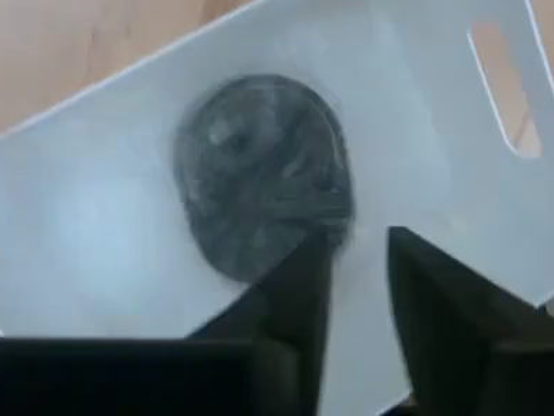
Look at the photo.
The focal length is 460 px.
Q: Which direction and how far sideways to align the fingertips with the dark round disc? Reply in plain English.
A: Just about 0.038 metres to the left.
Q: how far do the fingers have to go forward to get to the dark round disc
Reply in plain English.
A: About 0.103 metres.
